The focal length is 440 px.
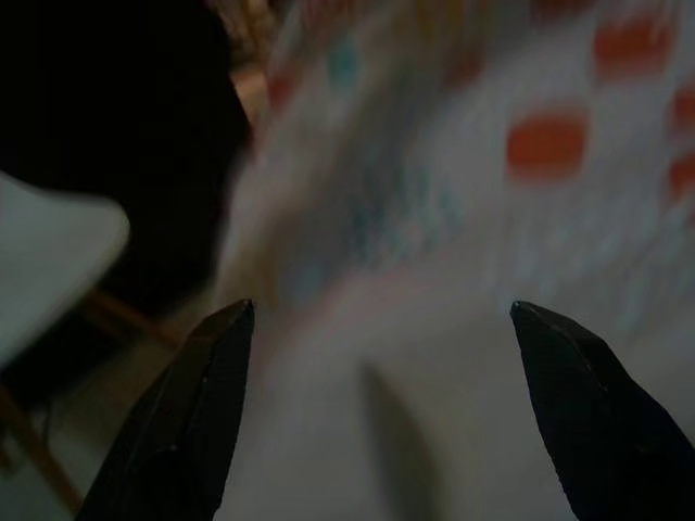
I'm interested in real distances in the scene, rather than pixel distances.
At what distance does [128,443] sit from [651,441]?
0.080m

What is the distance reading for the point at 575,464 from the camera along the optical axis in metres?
0.083

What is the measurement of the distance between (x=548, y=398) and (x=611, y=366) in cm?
1.7

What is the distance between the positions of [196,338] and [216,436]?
0.020 m

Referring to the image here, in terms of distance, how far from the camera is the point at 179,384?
0.248 feet

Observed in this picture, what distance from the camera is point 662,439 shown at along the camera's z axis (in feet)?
0.220

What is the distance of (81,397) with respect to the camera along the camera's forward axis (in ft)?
2.814

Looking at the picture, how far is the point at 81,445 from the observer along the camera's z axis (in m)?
0.848

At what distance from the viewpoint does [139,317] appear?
895 mm

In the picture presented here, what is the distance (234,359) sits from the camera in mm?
95

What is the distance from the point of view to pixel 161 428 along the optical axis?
2.65 inches

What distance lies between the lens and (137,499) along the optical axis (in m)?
0.067

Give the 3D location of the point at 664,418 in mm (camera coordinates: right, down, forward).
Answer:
(52, 27, 72)

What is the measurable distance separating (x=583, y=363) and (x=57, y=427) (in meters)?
1.003

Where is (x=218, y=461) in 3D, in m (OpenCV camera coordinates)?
(-0.024, 0.039, 0.081)

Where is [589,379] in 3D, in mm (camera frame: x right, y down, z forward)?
(43, 22, 78)
